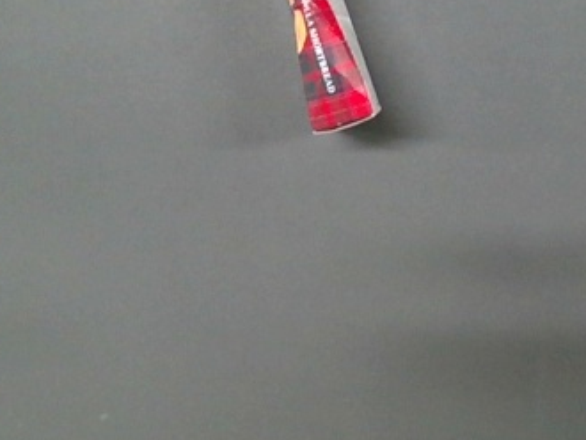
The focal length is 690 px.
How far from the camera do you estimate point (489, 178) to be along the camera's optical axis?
1.725 feet

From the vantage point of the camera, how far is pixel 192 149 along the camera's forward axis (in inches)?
22.43

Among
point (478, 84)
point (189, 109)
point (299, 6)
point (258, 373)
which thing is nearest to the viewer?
point (299, 6)

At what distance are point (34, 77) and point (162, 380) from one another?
10.85 inches

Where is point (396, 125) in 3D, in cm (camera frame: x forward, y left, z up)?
(53.2, -8.1, 7.4)

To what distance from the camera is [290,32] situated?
1.749 ft

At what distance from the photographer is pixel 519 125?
512 millimetres

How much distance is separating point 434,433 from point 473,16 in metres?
0.35

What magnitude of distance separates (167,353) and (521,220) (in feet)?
1.06

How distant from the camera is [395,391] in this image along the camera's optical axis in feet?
1.91

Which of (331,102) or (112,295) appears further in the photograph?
(112,295)

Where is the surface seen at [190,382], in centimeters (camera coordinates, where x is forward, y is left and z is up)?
(61.8, 8.8, -14.3)

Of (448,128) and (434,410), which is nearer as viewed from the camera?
(448,128)

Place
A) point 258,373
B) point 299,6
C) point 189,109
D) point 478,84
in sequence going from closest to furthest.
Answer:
point 299,6
point 478,84
point 189,109
point 258,373

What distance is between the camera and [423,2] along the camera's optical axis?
508mm

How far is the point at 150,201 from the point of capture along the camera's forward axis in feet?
1.93

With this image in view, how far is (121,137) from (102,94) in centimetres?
3.6

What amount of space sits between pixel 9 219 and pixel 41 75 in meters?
0.13

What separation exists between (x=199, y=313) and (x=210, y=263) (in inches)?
1.82

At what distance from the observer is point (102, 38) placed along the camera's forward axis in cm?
56.5

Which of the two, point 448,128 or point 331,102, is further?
point 448,128

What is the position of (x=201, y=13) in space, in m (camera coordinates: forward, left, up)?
(0.544, 0.069, 0.159)

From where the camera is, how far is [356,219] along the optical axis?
555mm
